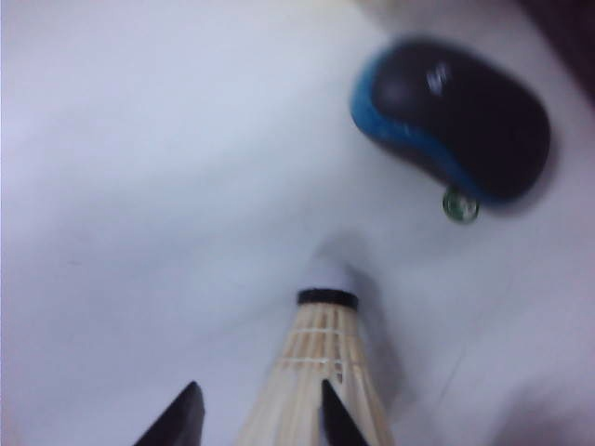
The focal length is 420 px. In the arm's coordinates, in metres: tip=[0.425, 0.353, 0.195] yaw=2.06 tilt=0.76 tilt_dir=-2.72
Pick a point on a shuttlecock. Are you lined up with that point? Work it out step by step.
Shuttlecock: at (323, 348)
Going straight down, the gripper lands at: (271, 347)
Gap right in the picture ≈ 0.020 m
Gap up in the picture ≈ 0.003 m
Picture right, in the arm's axes = (cos(yaw), sin(yaw)) = (cos(2.06), sin(2.06)) = (-0.470, 0.883)
Picture up, in the arm's axes = (-sin(yaw), cos(yaw)) = (-0.883, -0.470)
Move = gap right × picture right + gap up × picture up = 0.020 × (-0.470, 0.883) + 0.003 × (-0.883, -0.470) = (-0.012, 0.016) m
Target = tip + move = (0.425, 0.353) + (-0.012, 0.016) = (0.413, 0.369) m
Distance to move = √((-0.012)² + 0.016²) = 0.02000 m
Lined up (within 0.02 m)? 0.02000 ≥ 0.02, so no
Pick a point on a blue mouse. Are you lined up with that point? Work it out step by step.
Blue mouse: at (429, 99)
Going straight down, the gripper lands at: (271, 347)
Gap right in the picture ≈ 0.063 m
Gap up in the picture ≈ 0.105 m
Picture right, in the arm's axes = (cos(yaw), sin(yaw)) = (cos(2.06), sin(2.06)) = (-0.470, 0.883)
Picture up, in the arm's axes = (-sin(yaw), cos(yaw)) = (-0.883, -0.470)
Move = gap right × picture right + gap up × picture up = 0.063 × (-0.470, 0.883) + 0.105 × (-0.883, -0.470) = (-0.122, 0.006) m
Target = tip + move = (0.425, 0.353) + (-0.122, 0.006) = (0.303, 0.359) m
Distance to move = √((-0.122)² + 0.006²) = 0.122 m
Lined up (within 0.02 m)? 0.122 ≥ 0.02, so no
